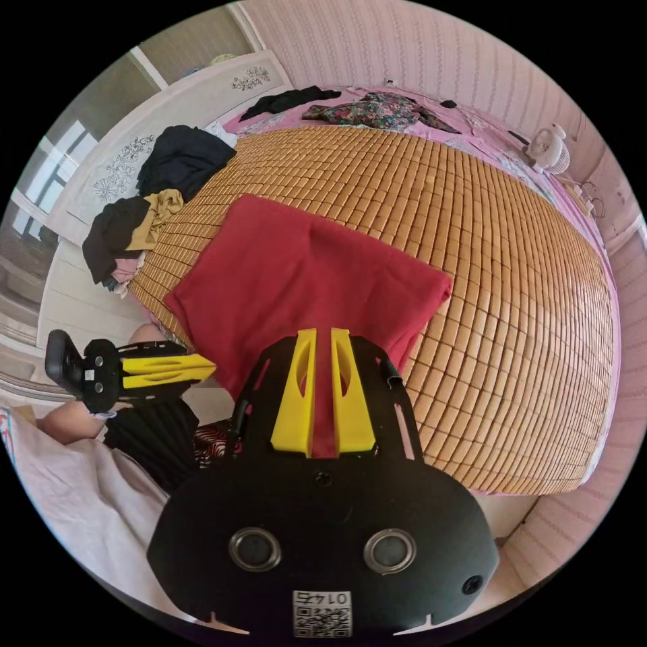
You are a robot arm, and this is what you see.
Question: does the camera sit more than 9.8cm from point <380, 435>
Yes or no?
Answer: no

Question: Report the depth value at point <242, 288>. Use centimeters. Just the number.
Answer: 29.3

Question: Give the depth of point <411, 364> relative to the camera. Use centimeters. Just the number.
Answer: 24.0

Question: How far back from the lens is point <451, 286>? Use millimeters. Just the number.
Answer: 247

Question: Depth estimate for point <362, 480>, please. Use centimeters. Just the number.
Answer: 4.3

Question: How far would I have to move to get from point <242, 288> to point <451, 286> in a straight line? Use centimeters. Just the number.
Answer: 33.5

